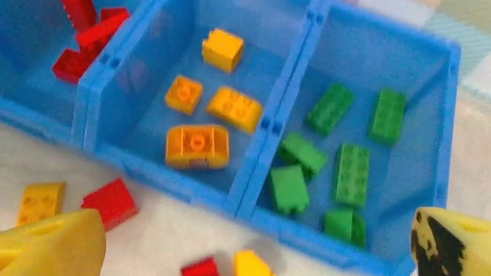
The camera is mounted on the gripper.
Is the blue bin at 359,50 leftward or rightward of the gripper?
Right
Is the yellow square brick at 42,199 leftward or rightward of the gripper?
Left
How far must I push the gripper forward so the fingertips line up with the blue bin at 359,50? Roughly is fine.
0.34 meters
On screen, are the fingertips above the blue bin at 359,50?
No
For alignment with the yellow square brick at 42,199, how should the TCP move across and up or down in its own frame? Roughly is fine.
0.20 meters left, 0.18 meters down
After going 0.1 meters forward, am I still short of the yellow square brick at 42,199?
Yes
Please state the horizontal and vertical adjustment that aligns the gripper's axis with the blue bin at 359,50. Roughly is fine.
0.12 meters right, 0.08 meters down
